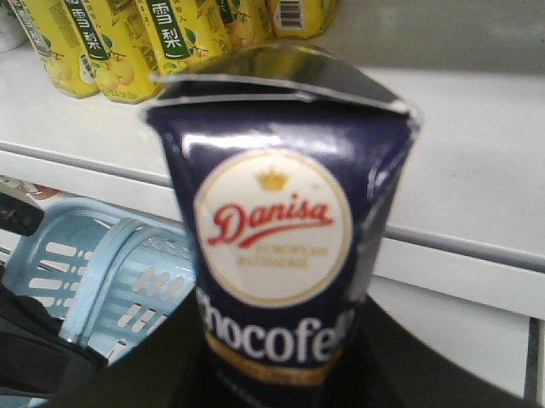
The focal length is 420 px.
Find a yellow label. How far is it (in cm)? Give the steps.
Pixel: (186, 30)
Opposite edges: (150, 37), (220, 15)
Span in pixels = sqrt((220 - 150)**2 + (37 - 15)**2) = 73 px
True span ~ 5.8 cm
Distance = focal length * true span / span in pixels = 420 * 5.8 / 73 = 33.4 cm
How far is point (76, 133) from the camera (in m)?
0.382
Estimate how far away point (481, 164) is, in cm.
27.0
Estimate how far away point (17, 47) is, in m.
0.555
